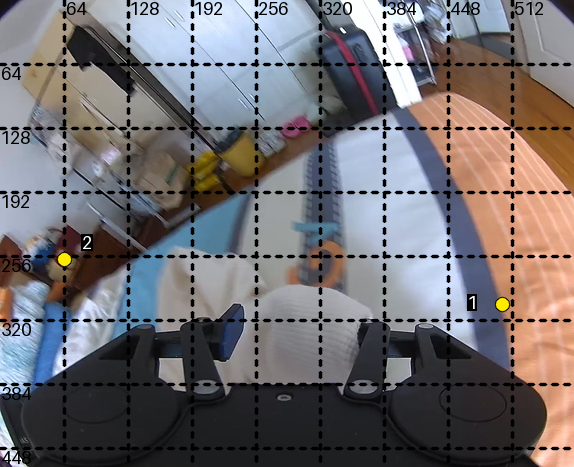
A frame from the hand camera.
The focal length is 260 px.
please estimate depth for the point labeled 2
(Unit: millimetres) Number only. 1162
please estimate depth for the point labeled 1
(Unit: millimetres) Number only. 169
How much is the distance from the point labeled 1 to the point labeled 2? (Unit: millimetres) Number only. 1750
